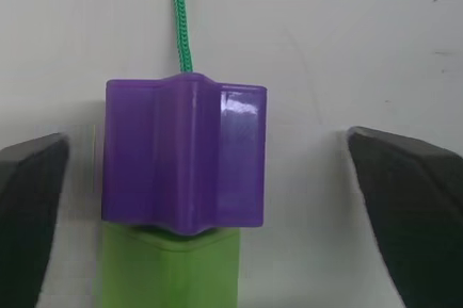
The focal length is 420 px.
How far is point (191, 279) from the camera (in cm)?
8.0
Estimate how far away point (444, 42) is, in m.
0.113
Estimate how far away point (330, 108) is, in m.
0.108
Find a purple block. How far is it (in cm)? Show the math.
Location: (184, 133)
Opposite edges: (105, 152), (264, 156)
Apparent size = √((264 − 105)² + (156 − 152)²) = 159 px
True size ≈ 3.2 cm
Depth = focal length × true size / apparent size = 420 × 3.2 / 159 = 8.5 cm
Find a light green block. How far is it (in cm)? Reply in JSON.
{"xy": [166, 302], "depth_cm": 8.0}
